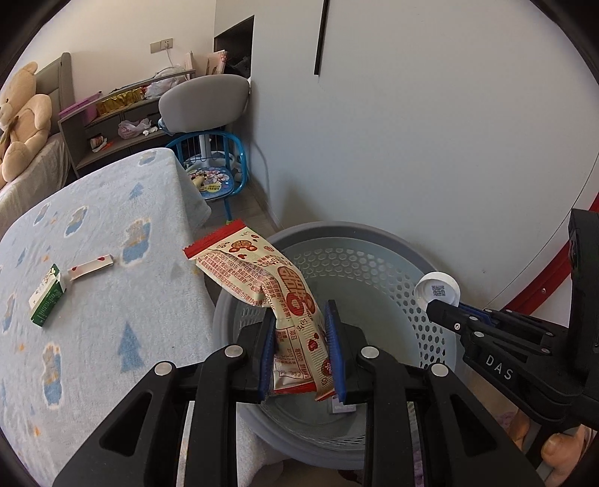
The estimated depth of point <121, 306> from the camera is 19.9 centimetres.
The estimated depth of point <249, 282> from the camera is 11.3 centimetres.
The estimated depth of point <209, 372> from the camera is 6.5 centimetres.
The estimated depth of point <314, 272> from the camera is 32.3 centimetres.
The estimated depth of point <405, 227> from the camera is 35.1 centimetres.
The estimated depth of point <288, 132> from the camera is 60.2 centimetres.
